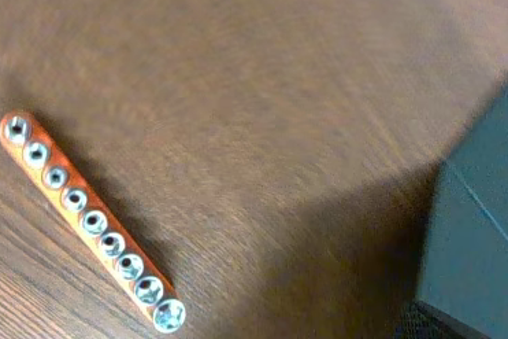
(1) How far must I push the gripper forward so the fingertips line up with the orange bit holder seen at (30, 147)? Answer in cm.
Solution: 10.3 centimetres
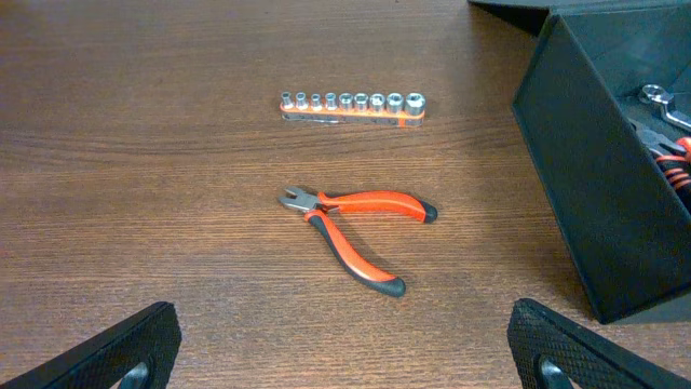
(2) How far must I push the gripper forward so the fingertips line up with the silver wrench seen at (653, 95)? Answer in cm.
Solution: 21.0 centimetres
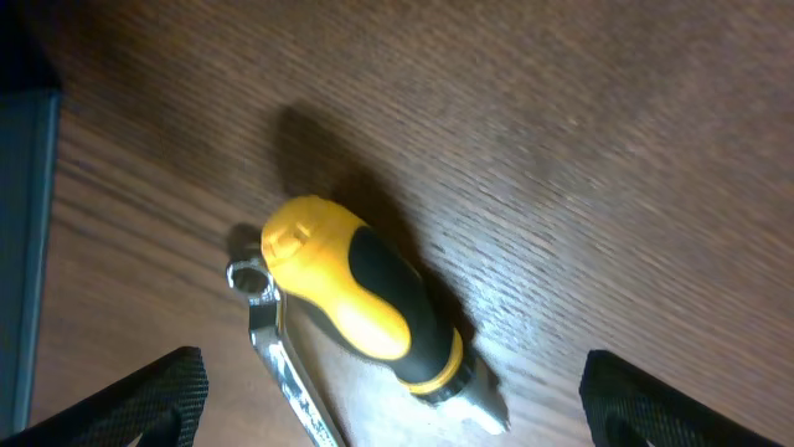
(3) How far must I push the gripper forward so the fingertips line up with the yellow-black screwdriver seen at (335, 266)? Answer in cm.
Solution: 1.1 centimetres
